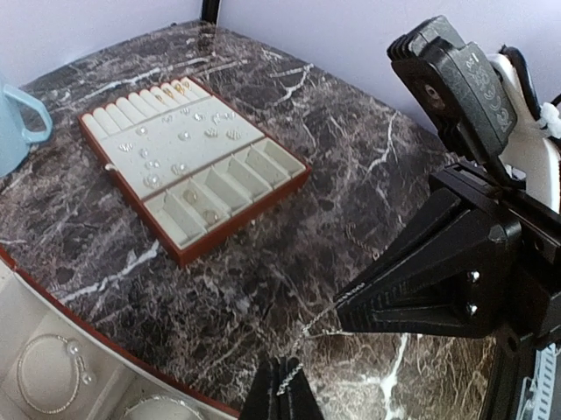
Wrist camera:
<question>Farther one, pixel (95, 353) or pixel (257, 136)?</question>
<answer>pixel (257, 136)</answer>
<question>Estimate the depth separation of pixel (402, 340) relative to pixel (241, 383). A rough figure will do.</question>
<answer>4 centimetres</answer>
<question>For the log: distance between pixel (402, 340) and pixel (241, 383)? A rough figure will do.</question>
<answer>14 centimetres</answer>
<question>Tell me how far it is between pixel (512, 159) and pixel (344, 133). A rough figure will do.</question>
<answer>30 centimetres</answer>
<question>Okay, pixel (512, 159) versus pixel (344, 133): which one's closer to the camera?</question>
<answer>pixel (512, 159)</answer>
<question>Compute the norm of the vector from pixel (257, 136) to pixel (95, 353). A rough figure will do.</question>
<answer>25 centimetres</answer>
<question>Find the depth of pixel (436, 94). A rough figure will do.</question>
<answer>9 centimetres</answer>
